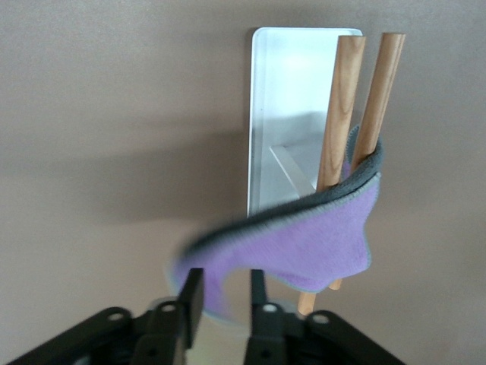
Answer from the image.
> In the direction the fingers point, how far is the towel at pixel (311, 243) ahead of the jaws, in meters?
0.055
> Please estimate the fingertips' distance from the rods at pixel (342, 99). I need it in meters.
0.134
